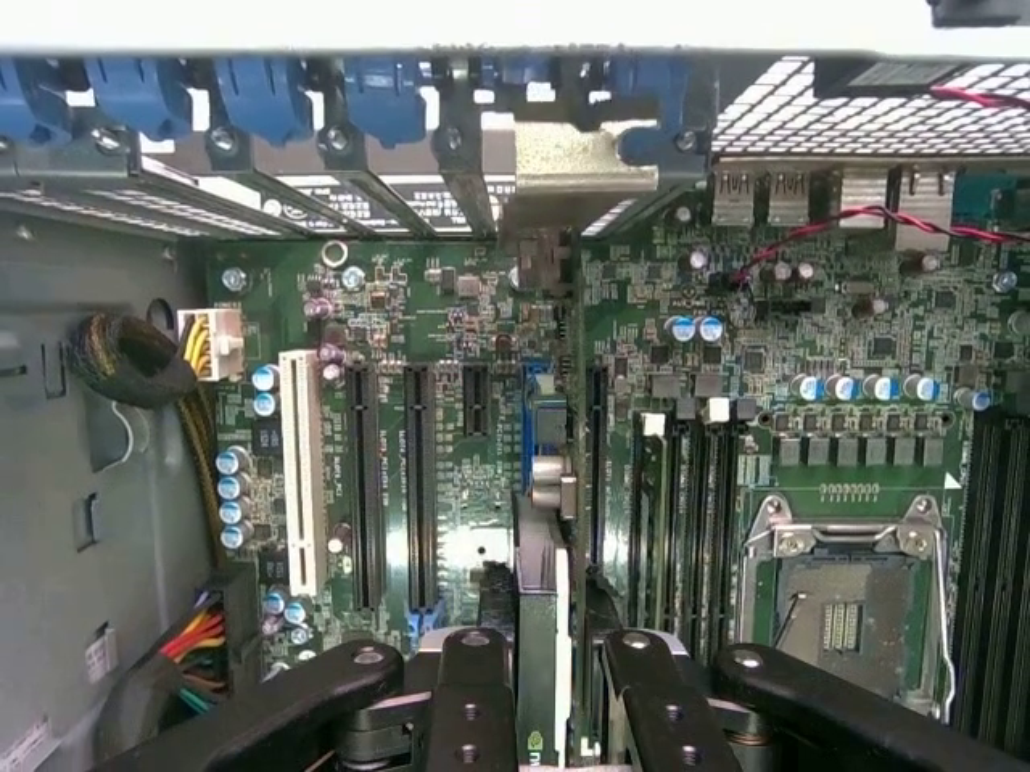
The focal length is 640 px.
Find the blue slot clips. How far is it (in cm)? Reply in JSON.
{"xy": [256, 98], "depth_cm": 9.8}
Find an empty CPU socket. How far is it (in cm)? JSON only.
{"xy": [839, 587], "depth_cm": 23.4}
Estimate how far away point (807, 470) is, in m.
0.229
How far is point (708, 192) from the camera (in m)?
0.204
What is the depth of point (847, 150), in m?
0.175
